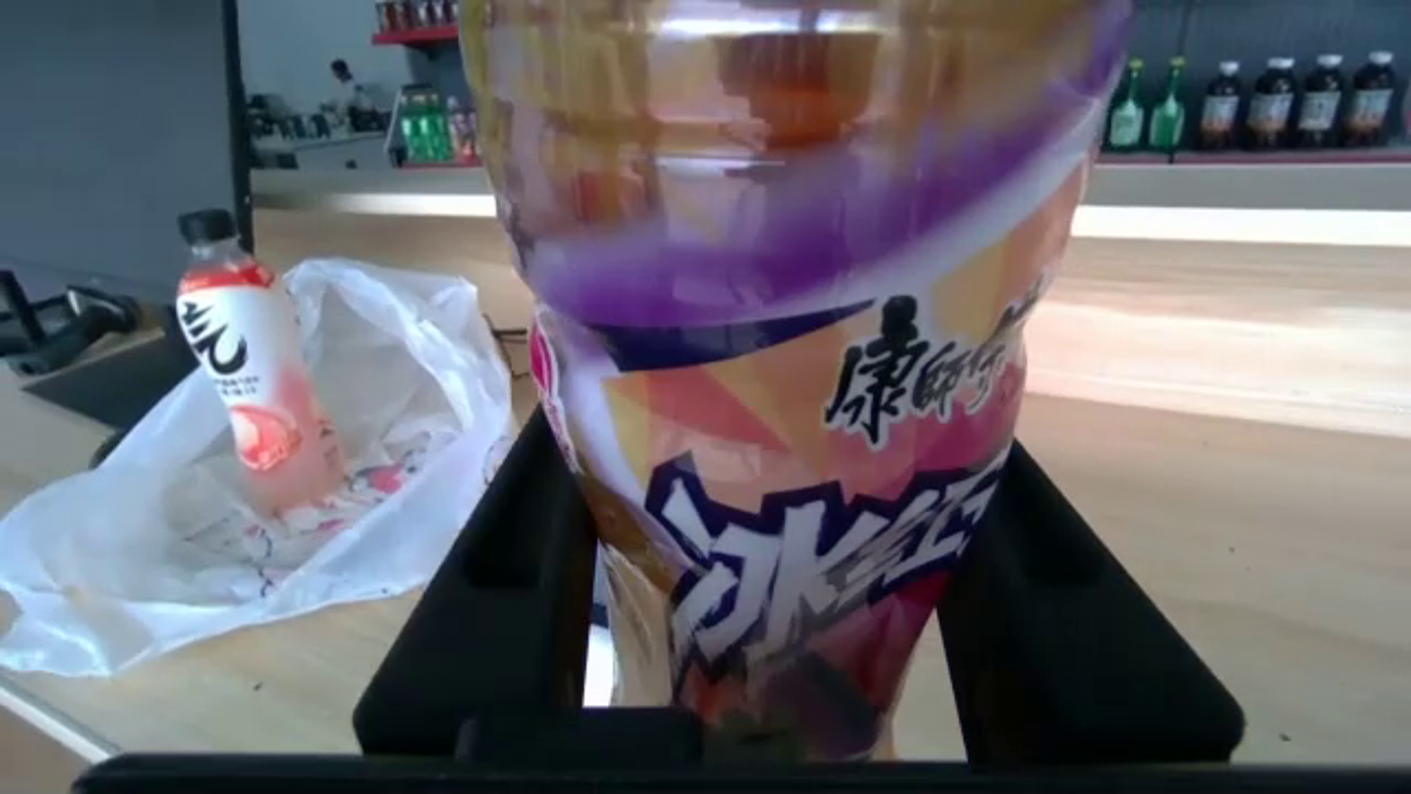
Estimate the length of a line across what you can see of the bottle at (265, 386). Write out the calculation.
Real span ≈ 20.5 cm
Endpoints: (195, 212), (311, 501)
Apparent span = √((311 - 195)² + (501 - 212)²) = 311 px
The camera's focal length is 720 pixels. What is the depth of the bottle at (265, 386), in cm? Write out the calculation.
Depth = focal length · real span / apparent span = 720 · 20.5 / 311 = 47.5 cm
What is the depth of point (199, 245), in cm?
45.1
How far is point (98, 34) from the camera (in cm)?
67.6
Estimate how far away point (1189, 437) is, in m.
0.509
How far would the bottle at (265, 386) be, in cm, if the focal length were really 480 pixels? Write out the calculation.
Depth = focal length · real span / apparent span = 480 · 20.5 / 311 = 31.6 cm
